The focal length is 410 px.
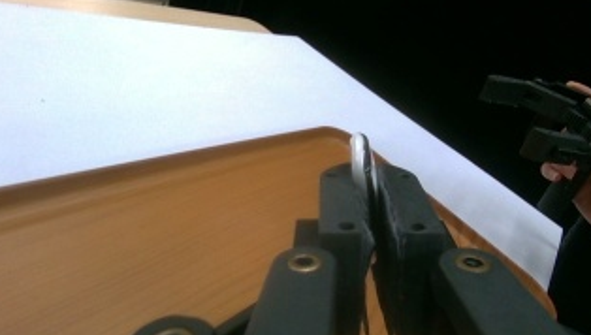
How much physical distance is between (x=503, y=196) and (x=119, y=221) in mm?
461

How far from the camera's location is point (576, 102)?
352 mm

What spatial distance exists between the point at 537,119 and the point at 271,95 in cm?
26.9

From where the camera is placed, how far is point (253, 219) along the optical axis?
0.274m

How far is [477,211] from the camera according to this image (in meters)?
0.440

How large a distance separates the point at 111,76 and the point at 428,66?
1.021 meters

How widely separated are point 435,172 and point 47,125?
38.6 centimetres

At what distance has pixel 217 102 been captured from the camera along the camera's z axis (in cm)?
38.9

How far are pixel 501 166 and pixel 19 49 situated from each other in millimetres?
1123

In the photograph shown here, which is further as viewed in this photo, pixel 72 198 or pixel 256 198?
pixel 256 198

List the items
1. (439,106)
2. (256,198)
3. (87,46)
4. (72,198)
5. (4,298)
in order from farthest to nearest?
1. (439,106)
2. (87,46)
3. (256,198)
4. (72,198)
5. (4,298)

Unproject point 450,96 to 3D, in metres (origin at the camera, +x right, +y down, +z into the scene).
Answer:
(0.453, -0.205, 1.160)

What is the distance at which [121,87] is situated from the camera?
1.119ft

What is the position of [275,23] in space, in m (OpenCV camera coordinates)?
(-0.068, -0.518, 1.485)

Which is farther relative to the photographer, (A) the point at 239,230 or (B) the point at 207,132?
(B) the point at 207,132

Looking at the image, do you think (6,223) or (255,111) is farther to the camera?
(255,111)

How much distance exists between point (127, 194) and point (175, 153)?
6.4 cm

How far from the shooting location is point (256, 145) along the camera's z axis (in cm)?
34.1

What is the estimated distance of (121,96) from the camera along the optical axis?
0.330 m

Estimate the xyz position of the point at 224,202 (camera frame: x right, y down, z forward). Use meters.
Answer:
(-0.046, 0.023, 0.275)

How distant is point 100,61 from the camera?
358mm

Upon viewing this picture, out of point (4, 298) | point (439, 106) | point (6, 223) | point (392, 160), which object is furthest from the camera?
point (439, 106)

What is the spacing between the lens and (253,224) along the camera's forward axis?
10.62 inches
